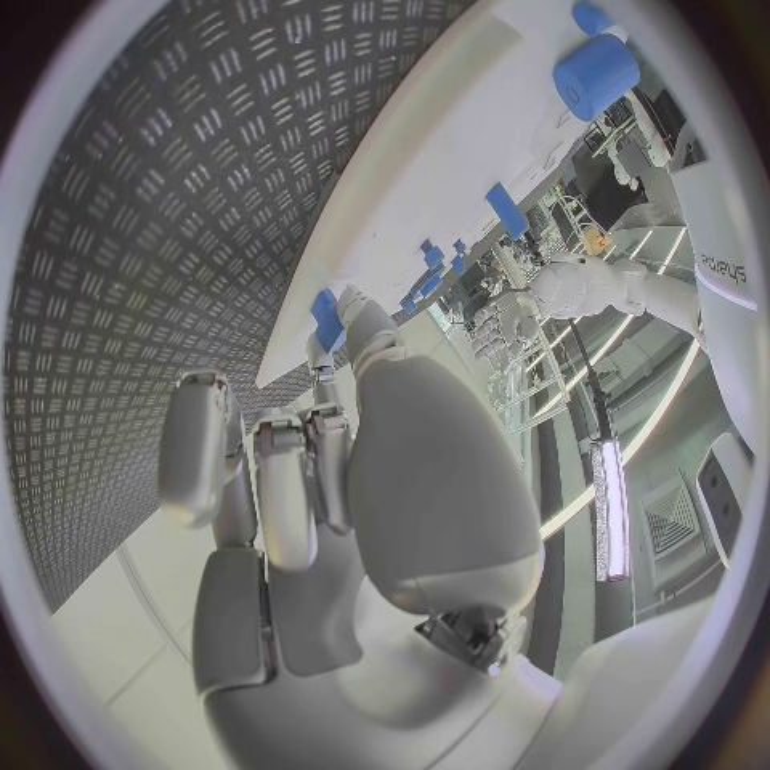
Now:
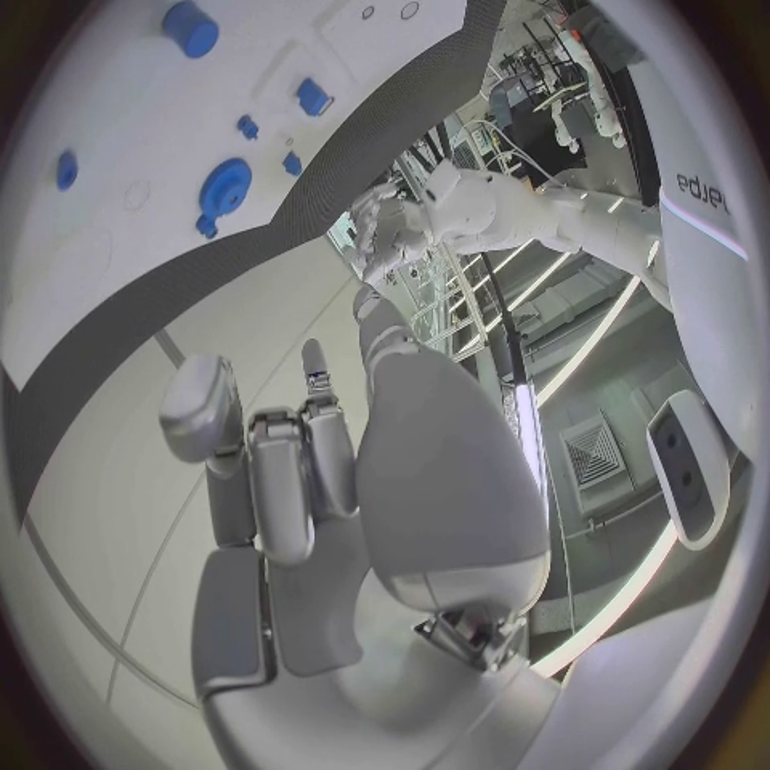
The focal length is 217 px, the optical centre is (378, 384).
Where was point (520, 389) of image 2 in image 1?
[606, 445]
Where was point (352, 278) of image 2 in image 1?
[443, 340]
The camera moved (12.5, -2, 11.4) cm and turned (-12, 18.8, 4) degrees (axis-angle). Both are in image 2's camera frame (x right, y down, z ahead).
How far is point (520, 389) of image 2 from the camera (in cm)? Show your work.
In image 1: (606, 445)
Lens distortion: too large to triangulate
Depth by eye ≈ 60.5 cm
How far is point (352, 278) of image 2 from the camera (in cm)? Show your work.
In image 1: (443, 340)
Lens distortion: too large to triangulate
Depth by eye ≈ 148.1 cm
